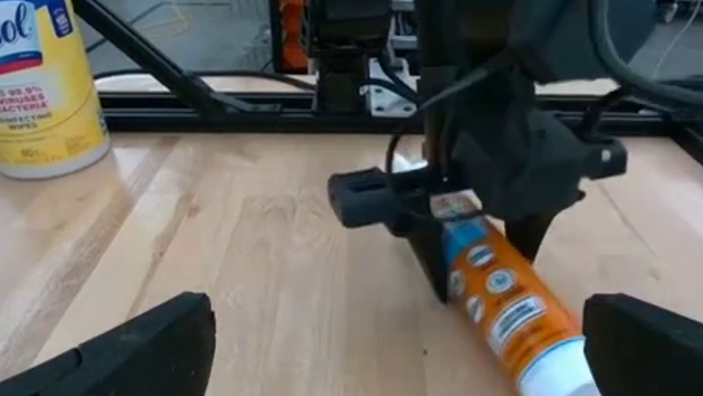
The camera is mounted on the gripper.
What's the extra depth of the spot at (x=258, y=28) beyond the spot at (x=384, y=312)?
Approximately 230.1 centimetres
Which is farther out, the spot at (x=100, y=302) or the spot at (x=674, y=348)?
The spot at (x=100, y=302)
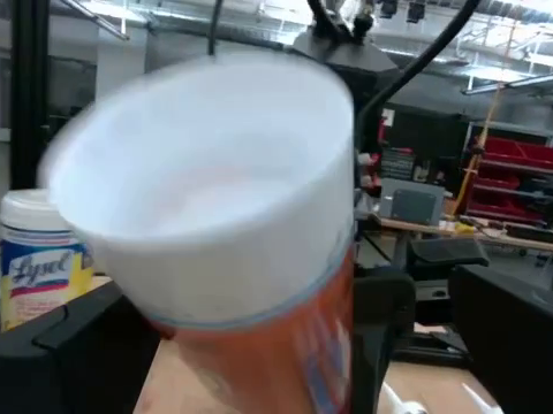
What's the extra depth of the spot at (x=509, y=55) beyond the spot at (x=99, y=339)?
Approximately 421.5 centimetres
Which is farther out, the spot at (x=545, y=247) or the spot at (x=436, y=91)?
The spot at (x=436, y=91)
